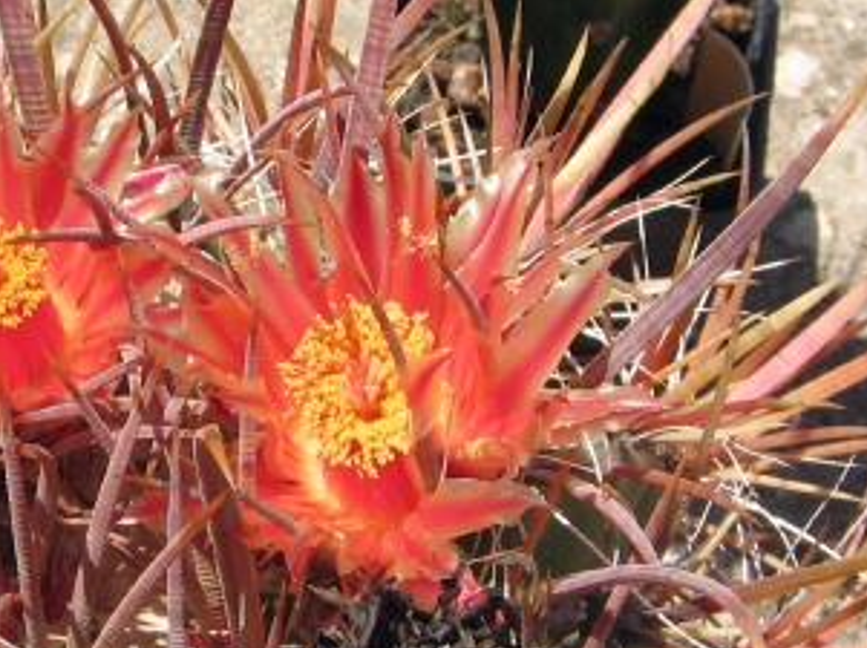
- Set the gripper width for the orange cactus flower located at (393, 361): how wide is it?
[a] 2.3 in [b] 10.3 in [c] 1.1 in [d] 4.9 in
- [a] 2.3 in
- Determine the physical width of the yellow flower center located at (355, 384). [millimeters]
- 22 mm.
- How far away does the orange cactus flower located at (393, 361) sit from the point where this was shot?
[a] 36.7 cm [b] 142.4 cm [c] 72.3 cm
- [a] 36.7 cm
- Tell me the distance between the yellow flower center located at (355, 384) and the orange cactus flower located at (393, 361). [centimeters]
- 0.7 cm.
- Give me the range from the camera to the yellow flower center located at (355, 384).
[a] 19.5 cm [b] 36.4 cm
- [b] 36.4 cm
